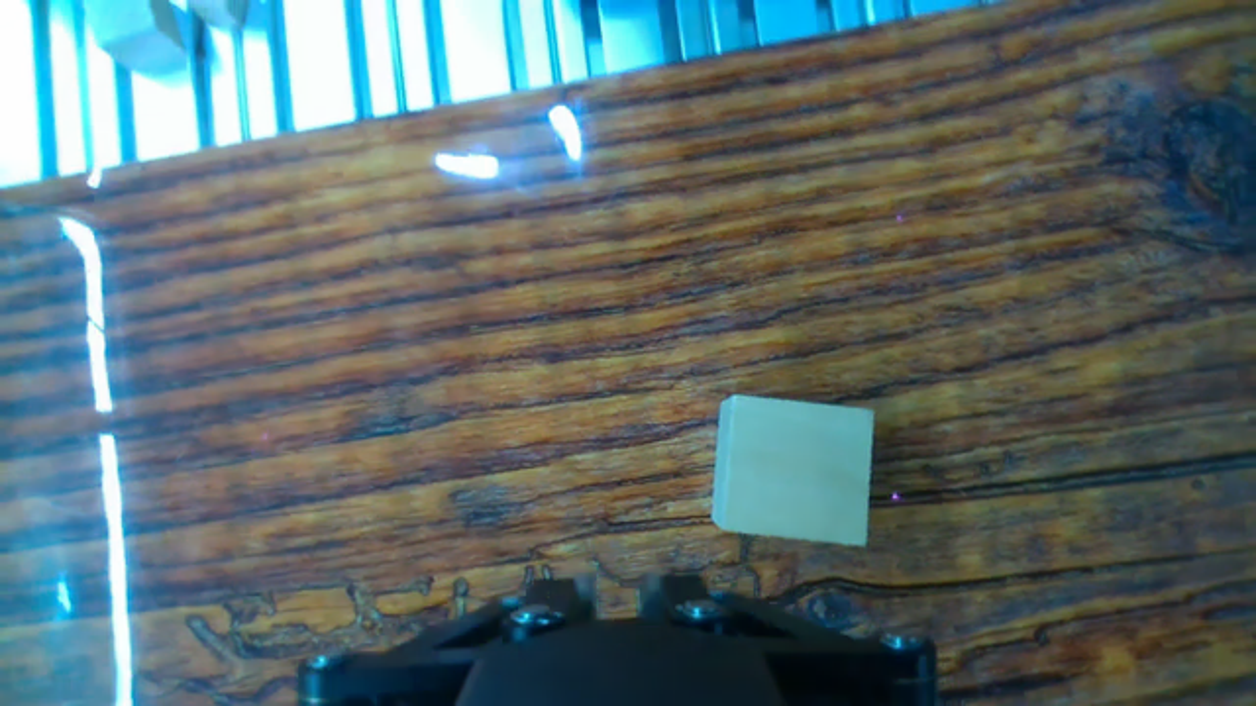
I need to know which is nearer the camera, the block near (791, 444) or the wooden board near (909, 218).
The block.
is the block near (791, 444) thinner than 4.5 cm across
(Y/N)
N.
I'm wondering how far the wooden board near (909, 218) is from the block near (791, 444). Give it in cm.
~14.5 cm.
